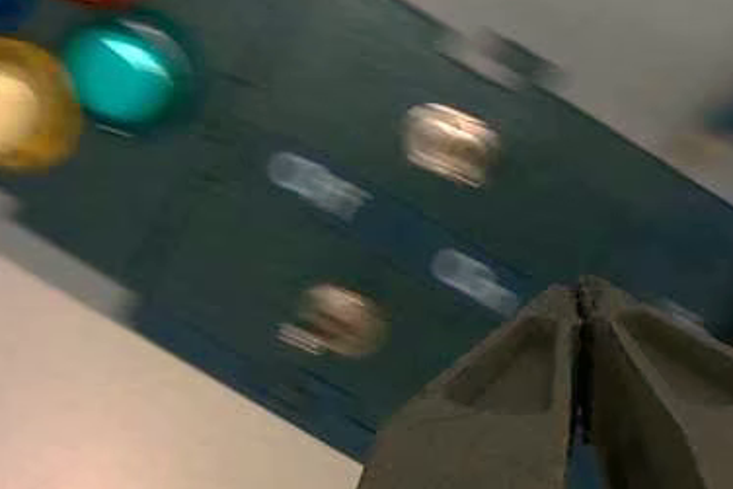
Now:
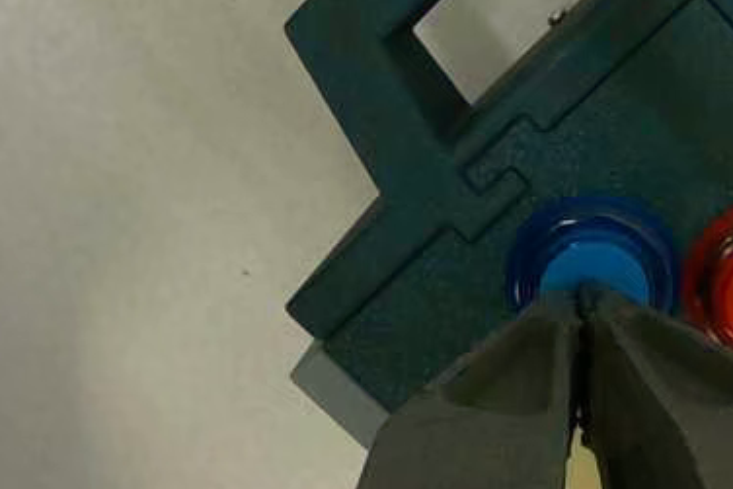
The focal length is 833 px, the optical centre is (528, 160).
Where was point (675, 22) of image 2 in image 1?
out of view
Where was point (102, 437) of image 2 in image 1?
out of view
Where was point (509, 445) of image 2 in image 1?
on the gripper
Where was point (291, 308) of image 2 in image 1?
out of view
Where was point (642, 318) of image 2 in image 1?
on the gripper
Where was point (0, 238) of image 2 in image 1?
out of view
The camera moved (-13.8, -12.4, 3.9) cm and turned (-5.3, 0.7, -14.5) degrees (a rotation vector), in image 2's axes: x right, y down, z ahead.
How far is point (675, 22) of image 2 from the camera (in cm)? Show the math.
In image 1: out of view, so can't triangulate
Depth ~ 14.9 cm
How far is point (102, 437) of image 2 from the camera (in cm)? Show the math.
In image 1: out of view, so can't triangulate
Depth ~ 27.9 cm
